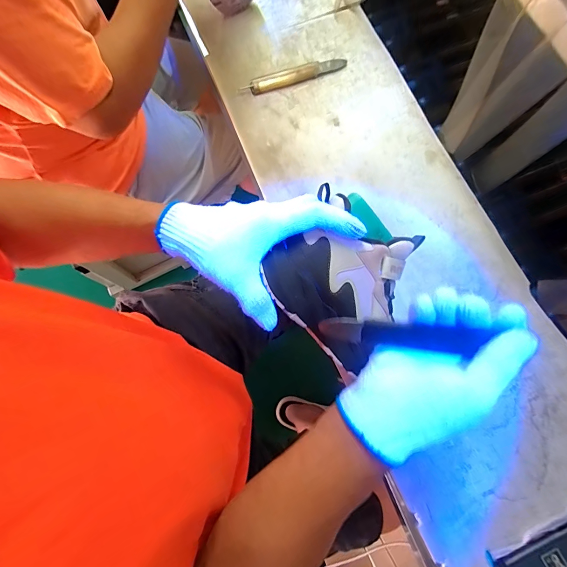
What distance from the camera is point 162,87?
0.865 meters

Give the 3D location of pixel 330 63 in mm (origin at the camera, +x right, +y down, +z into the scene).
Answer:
(81, -379, 567)

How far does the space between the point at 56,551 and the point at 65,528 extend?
0.037 feet

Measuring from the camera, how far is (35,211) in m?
0.321

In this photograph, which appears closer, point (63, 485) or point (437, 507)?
point (63, 485)

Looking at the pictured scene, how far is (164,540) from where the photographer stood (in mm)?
235

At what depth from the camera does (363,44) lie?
579 mm

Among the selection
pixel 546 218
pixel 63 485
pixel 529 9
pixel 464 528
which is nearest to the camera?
pixel 63 485

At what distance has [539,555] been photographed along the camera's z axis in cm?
37.8

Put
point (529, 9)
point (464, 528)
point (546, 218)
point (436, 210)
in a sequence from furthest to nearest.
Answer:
point (546, 218)
point (436, 210)
point (464, 528)
point (529, 9)

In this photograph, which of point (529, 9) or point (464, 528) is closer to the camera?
point (529, 9)

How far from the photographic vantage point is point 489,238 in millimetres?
491

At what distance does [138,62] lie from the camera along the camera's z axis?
1.440 ft

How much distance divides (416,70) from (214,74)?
377 millimetres

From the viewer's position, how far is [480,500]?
1.322 ft

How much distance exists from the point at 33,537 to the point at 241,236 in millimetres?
238

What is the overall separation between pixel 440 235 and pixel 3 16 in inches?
22.03

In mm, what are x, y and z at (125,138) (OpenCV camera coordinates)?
(-304, -279, 635)

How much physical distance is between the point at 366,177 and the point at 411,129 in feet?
0.377

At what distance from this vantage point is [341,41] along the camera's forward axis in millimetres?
582

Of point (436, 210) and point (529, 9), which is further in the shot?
point (436, 210)

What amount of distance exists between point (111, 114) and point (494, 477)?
67.9 cm

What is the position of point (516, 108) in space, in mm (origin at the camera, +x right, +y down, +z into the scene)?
(289, -217, 410)
